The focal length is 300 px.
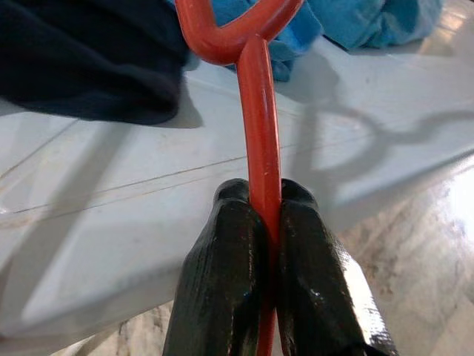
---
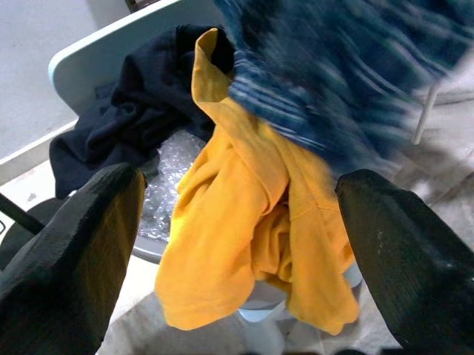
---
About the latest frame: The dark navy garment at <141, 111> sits 13.1 inches from the camera.
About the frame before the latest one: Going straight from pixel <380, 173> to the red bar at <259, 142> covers 5.9 inches.
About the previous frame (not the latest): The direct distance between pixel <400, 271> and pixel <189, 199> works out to 38.1 inches.
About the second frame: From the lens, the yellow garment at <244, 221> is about 7.6 inches away.
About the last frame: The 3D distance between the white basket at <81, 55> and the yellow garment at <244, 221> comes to 13.6 inches.
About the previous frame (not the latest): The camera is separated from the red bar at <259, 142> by 3.1 inches.
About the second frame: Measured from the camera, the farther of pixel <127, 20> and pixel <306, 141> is pixel <127, 20>.
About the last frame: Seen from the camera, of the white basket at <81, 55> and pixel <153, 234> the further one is the white basket at <81, 55>.
